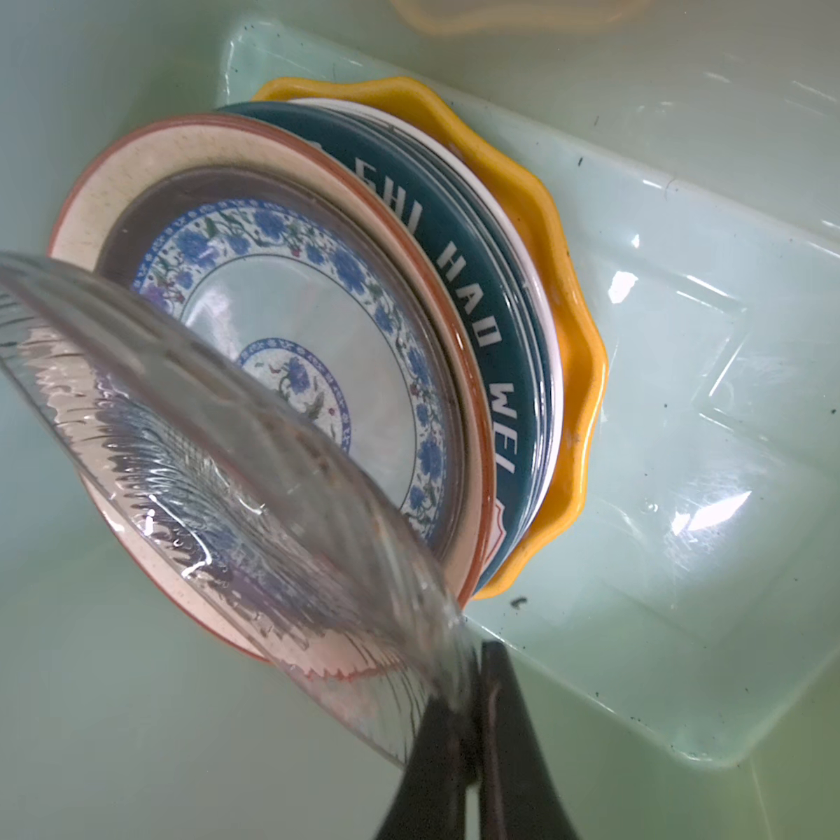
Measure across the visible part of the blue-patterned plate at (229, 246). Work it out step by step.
Actual size ≈ 12.2 cm
Opposite edges: (151, 188), (460, 441)
Apparent size = sqrt((460 - 151)^2 + (441 - 188)^2) = 399 px
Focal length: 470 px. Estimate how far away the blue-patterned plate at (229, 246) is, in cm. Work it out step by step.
Depth = focal length * actual size / apparent size = 470 * 12.2 / 399 = 14.4 cm
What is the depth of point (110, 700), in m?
0.165
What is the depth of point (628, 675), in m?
0.211
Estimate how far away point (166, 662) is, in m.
0.180
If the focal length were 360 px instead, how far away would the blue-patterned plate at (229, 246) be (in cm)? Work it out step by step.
Depth = focal length * actual size / apparent size = 360 * 12.2 / 399 = 11.0 cm
